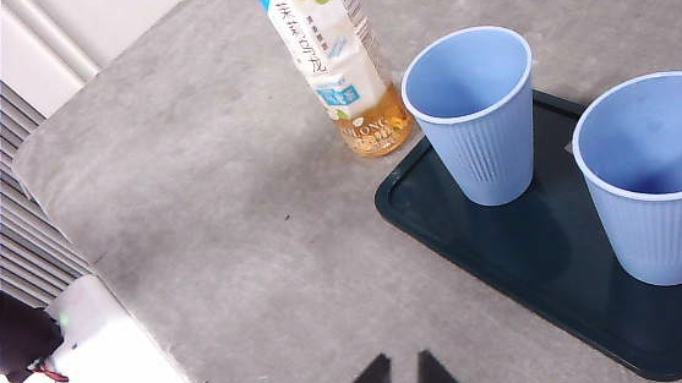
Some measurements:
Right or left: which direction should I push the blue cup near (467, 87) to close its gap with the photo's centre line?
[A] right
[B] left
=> B
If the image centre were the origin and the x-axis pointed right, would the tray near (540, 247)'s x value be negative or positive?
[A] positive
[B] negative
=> A
